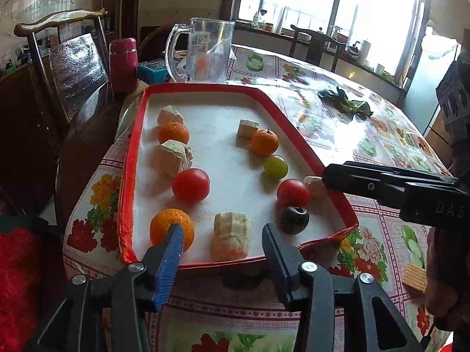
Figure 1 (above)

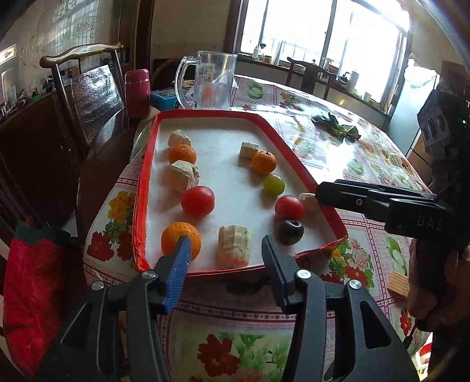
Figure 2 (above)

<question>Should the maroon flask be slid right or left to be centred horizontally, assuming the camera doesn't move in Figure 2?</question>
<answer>right</answer>
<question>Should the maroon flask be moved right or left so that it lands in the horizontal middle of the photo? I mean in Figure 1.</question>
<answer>right</answer>
